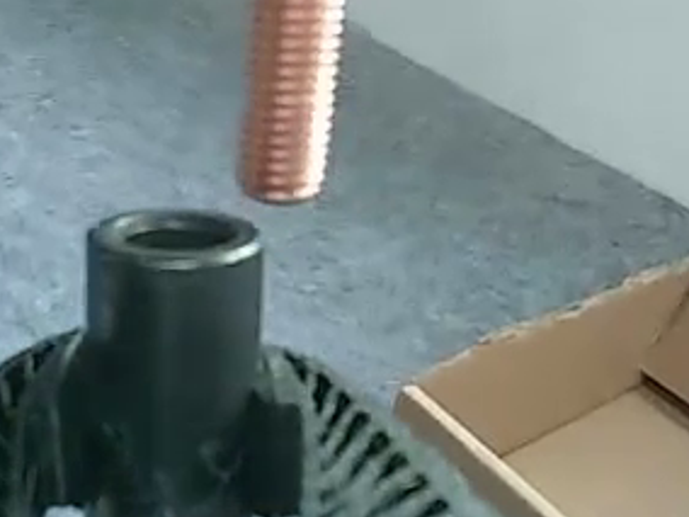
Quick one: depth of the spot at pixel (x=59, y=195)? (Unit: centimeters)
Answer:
41.1
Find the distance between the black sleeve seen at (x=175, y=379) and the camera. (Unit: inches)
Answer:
4.2
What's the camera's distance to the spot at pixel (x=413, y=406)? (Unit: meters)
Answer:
0.275
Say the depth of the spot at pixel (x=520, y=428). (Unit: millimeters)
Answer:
338
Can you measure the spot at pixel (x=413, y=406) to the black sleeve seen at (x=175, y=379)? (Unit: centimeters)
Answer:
17.4
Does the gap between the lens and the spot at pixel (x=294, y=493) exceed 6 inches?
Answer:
Nope
